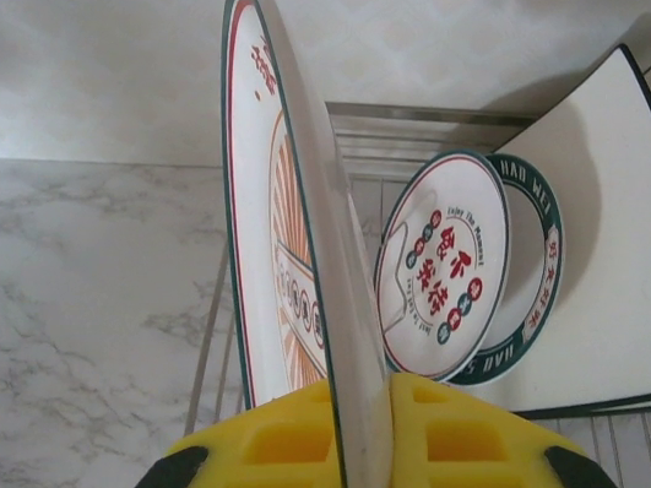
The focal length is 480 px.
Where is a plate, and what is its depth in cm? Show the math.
Location: (530, 293)
Endpoints: (498, 377), (533, 165)
Apparent size = √((533 − 498)² + (377 − 165)²) = 215 px
Actual size ≈ 14.7 cm
Distance = focal length × actual size ÷ apparent size = 480 × 14.7 ÷ 215 = 32.8 cm
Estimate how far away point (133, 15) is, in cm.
33.5
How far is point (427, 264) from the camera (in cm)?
39.6
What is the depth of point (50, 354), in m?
0.417
